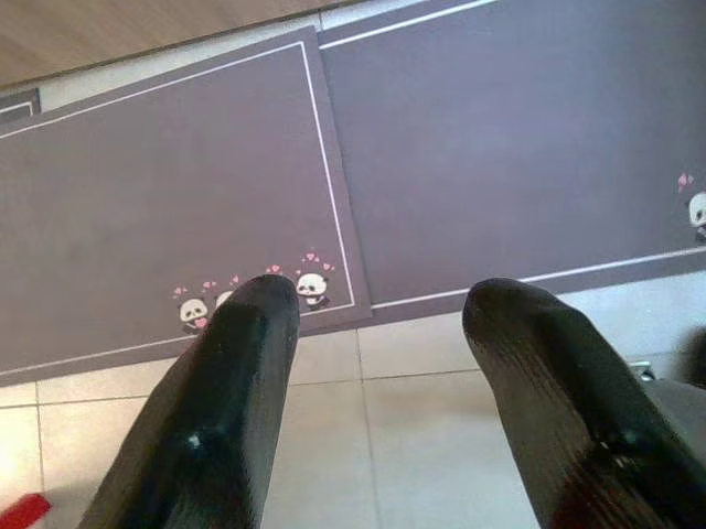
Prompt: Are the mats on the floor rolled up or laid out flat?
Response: Laid out flat

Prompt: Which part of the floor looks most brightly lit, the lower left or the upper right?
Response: The lower left

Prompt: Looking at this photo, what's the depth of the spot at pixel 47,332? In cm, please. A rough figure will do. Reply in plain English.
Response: That's 72 centimeters.

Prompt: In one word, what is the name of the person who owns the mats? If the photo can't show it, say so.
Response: Unknown

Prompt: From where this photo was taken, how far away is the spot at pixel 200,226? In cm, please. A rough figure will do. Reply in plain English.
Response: Close to 68 centimeters.

